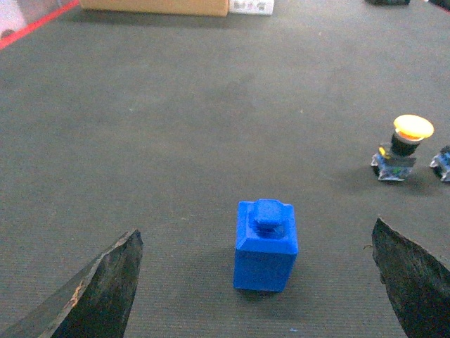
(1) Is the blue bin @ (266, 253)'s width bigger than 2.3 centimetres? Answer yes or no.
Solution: yes
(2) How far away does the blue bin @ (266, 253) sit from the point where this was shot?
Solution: 20.4 centimetres
